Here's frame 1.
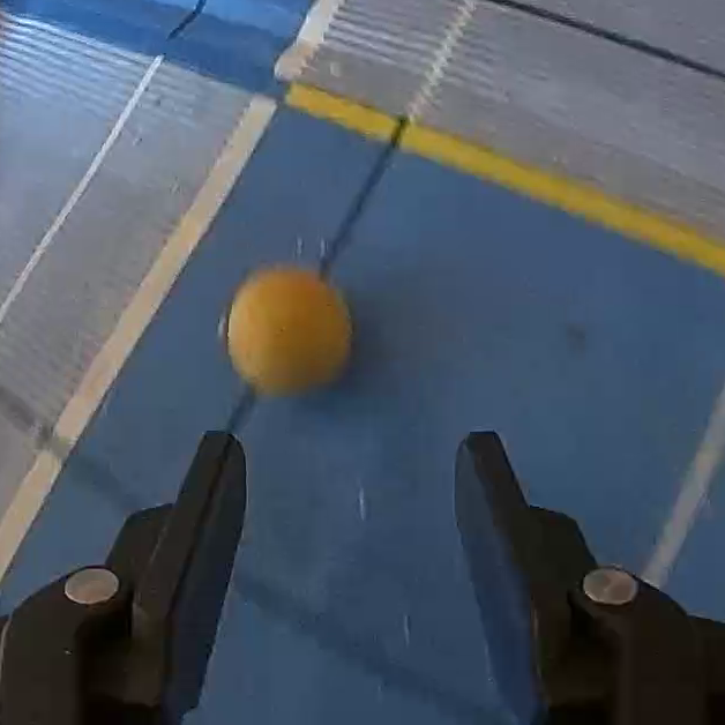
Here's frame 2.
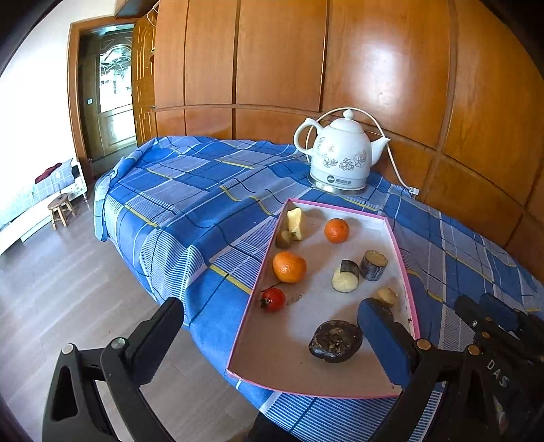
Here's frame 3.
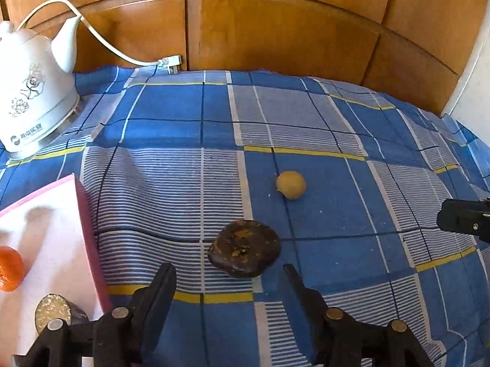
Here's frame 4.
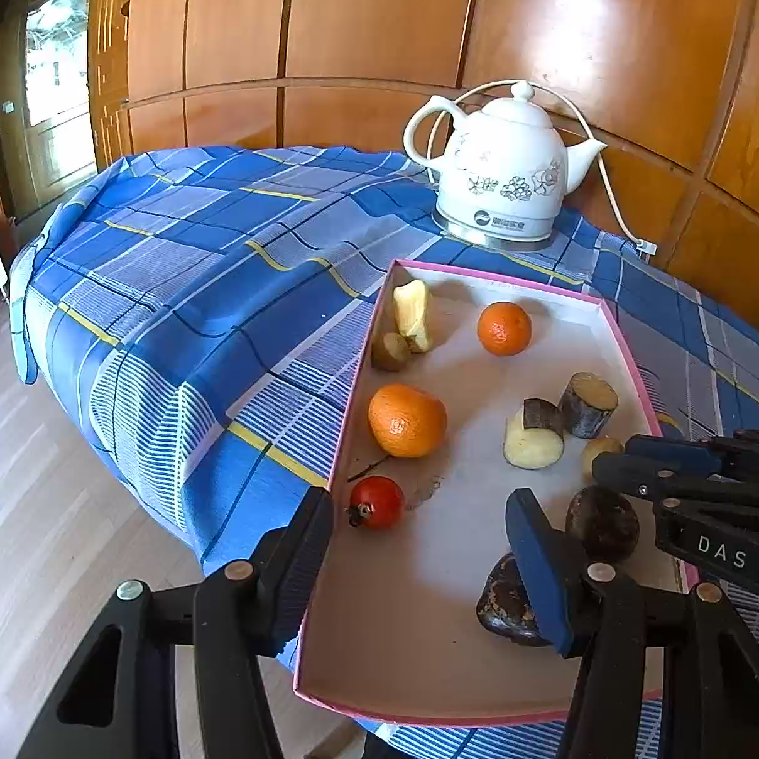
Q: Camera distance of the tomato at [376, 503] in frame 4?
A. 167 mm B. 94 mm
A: A
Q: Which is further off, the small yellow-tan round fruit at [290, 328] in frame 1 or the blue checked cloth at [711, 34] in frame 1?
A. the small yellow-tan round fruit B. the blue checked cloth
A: B
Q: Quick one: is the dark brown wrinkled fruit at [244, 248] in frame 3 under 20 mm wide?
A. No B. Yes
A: A
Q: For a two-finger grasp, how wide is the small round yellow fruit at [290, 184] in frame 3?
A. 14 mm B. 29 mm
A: B
